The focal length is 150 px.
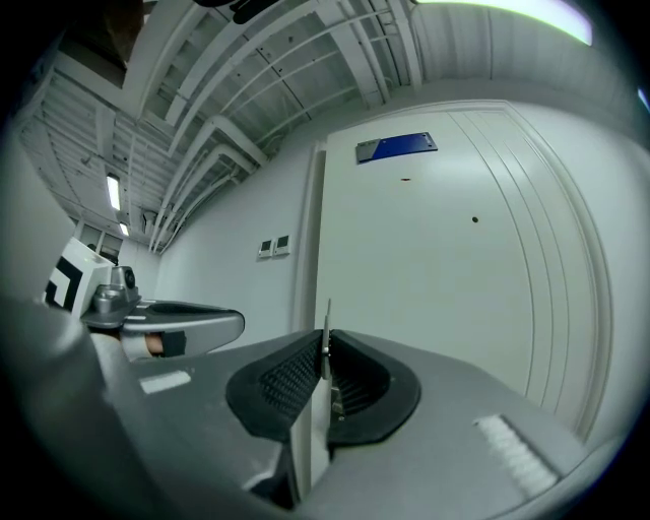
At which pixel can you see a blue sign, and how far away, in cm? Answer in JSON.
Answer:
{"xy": [397, 146], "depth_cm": 43.3}

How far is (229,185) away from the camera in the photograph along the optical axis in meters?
1.260

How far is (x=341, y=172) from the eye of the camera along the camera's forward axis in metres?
0.498

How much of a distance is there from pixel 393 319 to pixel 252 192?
1.071m

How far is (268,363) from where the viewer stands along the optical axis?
0.061 meters

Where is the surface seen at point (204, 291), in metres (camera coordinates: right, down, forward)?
(-0.881, 0.246, 0.897)

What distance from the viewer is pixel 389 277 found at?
0.342m

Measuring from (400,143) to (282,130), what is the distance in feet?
3.272

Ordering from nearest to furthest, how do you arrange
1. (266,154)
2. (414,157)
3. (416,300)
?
(416,300), (414,157), (266,154)

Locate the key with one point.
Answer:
(327, 324)

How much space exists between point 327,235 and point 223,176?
137.7 centimetres

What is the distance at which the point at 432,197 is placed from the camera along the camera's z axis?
34.7 cm

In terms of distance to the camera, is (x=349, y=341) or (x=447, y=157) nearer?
(x=349, y=341)

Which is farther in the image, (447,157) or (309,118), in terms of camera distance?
(309,118)

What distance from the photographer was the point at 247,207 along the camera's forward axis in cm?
89.2

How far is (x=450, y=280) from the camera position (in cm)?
28.3

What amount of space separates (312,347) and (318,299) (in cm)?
31.6

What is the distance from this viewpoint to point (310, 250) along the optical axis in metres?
0.534

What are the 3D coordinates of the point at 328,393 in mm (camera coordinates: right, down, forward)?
(-2, 331, 300)
